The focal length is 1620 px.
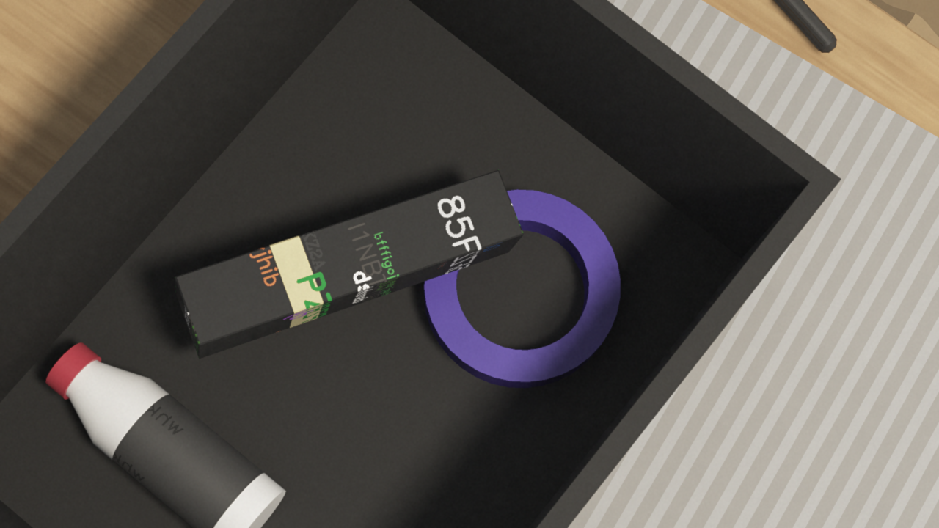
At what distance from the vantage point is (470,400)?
934 mm

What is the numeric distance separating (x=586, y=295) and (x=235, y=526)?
23.9cm

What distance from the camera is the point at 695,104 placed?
2.675 feet

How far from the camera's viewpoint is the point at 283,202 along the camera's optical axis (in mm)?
956

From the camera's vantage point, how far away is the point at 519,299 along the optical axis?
37.35 inches

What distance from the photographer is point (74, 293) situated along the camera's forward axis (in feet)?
2.97

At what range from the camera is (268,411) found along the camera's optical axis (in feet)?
3.05

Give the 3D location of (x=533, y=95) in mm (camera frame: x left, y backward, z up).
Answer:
(-38, -974, 101)

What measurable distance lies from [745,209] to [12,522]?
42.8 cm

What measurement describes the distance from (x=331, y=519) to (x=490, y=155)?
0.23 metres

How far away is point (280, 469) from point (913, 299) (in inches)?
15.12

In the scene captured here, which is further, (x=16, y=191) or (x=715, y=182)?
(x=16, y=191)

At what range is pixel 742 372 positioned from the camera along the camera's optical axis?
947mm

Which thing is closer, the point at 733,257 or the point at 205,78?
the point at 205,78

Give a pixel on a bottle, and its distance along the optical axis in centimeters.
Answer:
(164, 444), 87.5 centimeters

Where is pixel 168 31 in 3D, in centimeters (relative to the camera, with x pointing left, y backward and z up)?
(18.2, -98.2, 14.0)

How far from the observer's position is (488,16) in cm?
91.5
